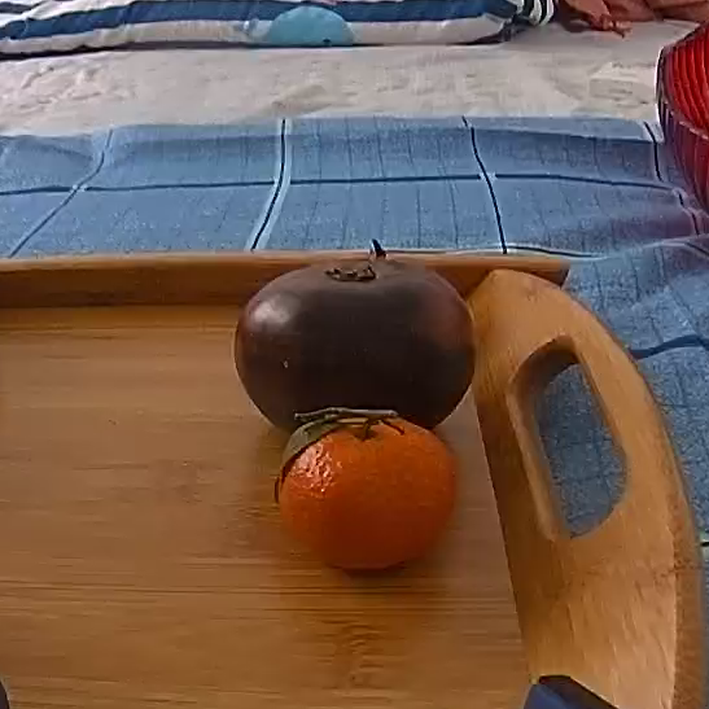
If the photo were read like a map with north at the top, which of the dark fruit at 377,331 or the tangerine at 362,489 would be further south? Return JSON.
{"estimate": "the tangerine"}
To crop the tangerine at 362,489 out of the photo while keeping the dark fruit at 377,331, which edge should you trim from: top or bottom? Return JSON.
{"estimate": "bottom"}
